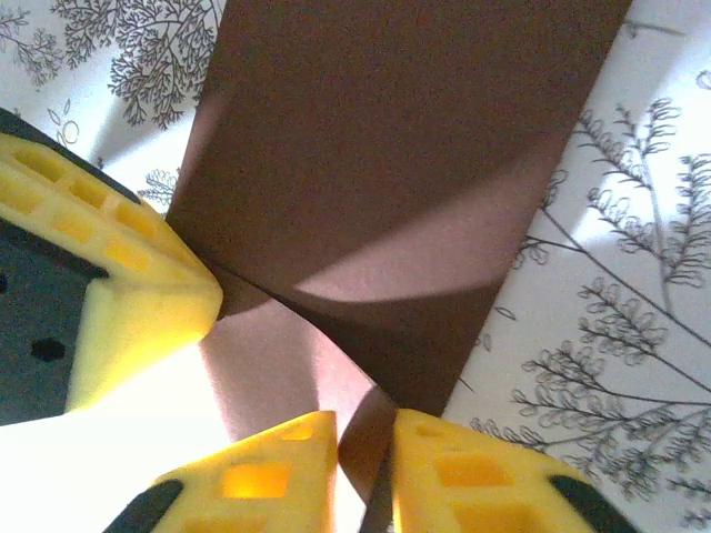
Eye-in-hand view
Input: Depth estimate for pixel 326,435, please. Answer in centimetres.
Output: 7.8 cm from the camera.
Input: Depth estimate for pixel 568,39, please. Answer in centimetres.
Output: 9.2 cm from the camera.
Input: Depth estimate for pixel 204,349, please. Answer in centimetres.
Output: 12.6 cm from the camera.
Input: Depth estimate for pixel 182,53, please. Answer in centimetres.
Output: 12.6 cm from the camera.
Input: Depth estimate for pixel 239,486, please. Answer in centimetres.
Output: 7.1 cm from the camera.
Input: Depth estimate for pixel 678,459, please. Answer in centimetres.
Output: 8.8 cm from the camera.
